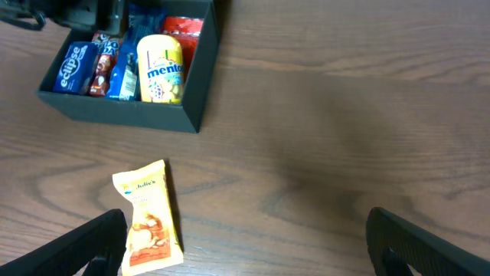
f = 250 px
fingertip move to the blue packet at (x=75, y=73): 22.4 cm left, 1.2 cm up, 25.8 cm forward.
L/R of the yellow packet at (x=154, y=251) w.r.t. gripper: Left.
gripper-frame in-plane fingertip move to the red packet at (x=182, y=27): 9.5 cm left, 6.5 cm up.
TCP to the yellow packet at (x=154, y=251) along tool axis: 12.8 cm.
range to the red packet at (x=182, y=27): 38.3 cm.
